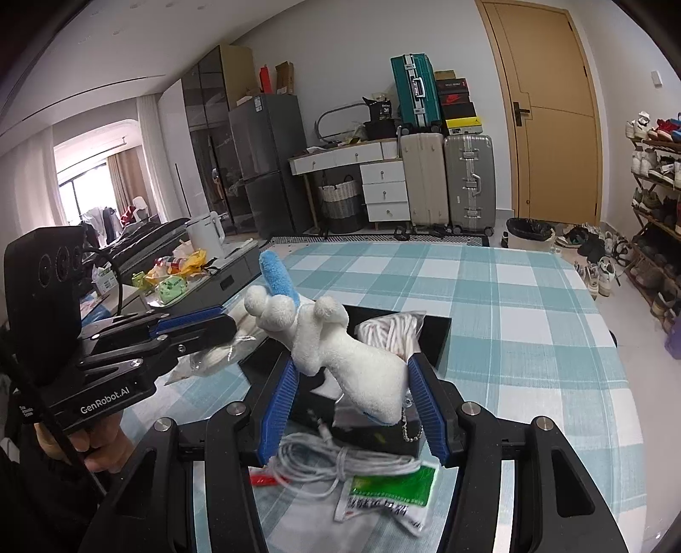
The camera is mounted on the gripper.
Give the depth of the spot at [354, 377] relative to the camera. Tell me briefly.
Answer:
That's 0.4ft.
Estimate the distance from the camera to the spot at [382, 75]. Tell me briefly.
Answer:
It's roughly 5.3ft from the lens.
the depth at the spot at [156, 250]? Tell me briefly.
Answer:
Close to 4.8ft.
How far is the spot at [267, 231] from me, looking through this camera? Tell me briefly.
Answer:
I'd estimate 8.2ft.
